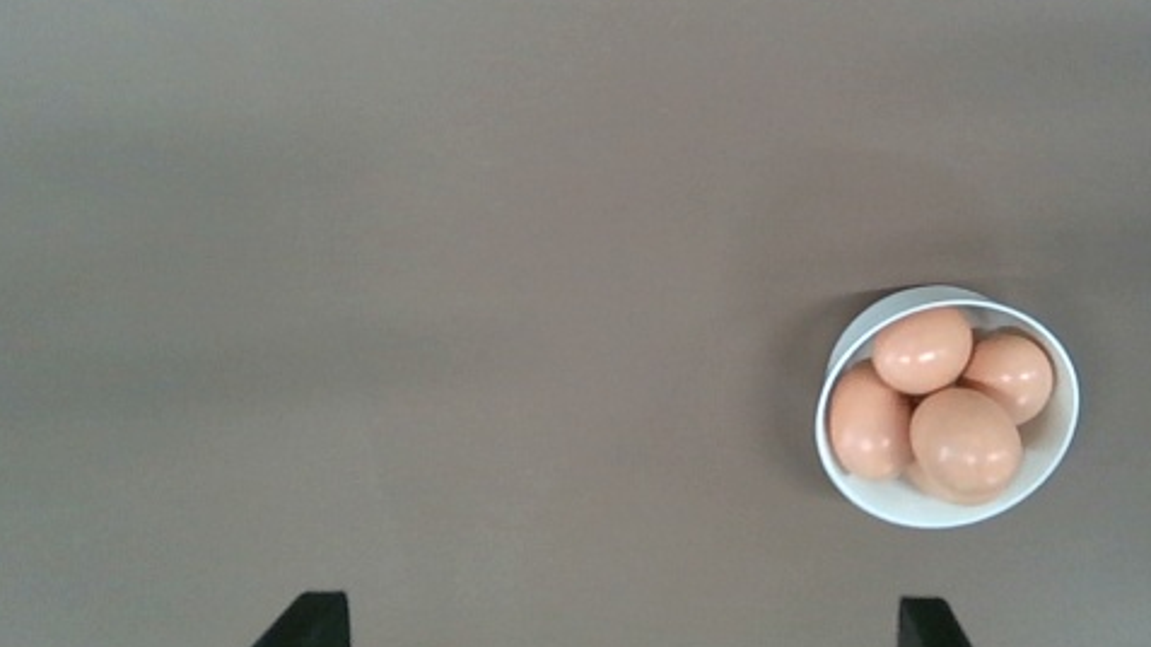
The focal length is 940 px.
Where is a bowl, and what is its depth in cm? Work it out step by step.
Position in the image: (894, 500)
Endpoints: (824, 380), (1069, 441)
Size in the image = √((1069 − 824)² + (441 − 380)²) = 252 px
True size ≈ 11.5 cm
Depth = focal length × true size ÷ size in the image = 940 × 11.5 ÷ 252 = 42.9 cm
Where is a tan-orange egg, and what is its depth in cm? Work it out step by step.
Position in the image: (1012, 370)
Endpoints: (975, 346), (1048, 399)
Size in the image = √((1048 − 975)² + (399 − 346)²) = 90 px
True size ≈ 3.9 cm
Depth = focal length × true size ÷ size in the image = 940 × 3.9 ÷ 90 = 40.7 cm
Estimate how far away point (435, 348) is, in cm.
45.6
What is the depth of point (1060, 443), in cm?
42.8
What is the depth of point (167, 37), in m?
0.400
